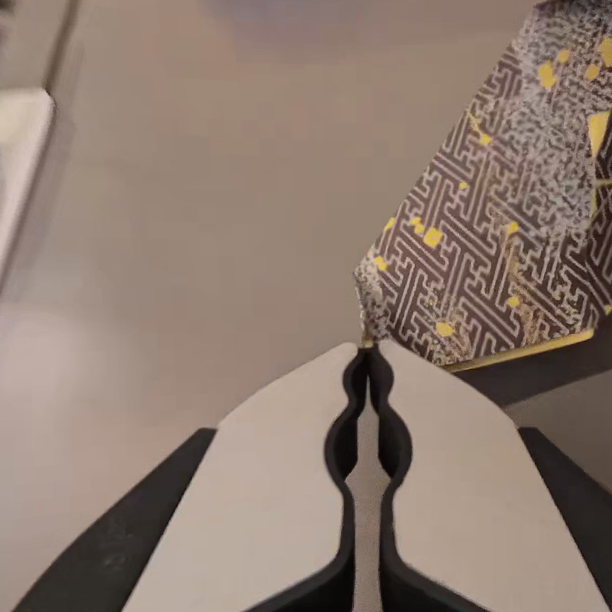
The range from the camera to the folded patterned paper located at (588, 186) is 130 millimeters.
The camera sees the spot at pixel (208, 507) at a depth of 77 millimeters.
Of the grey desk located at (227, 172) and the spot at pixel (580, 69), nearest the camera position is the spot at pixel (580, 69).
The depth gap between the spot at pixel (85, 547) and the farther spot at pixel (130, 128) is 304 millimeters.
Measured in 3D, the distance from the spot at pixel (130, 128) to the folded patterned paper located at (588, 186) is 318 millimeters.
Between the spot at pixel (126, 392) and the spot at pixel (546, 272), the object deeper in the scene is the spot at pixel (126, 392).
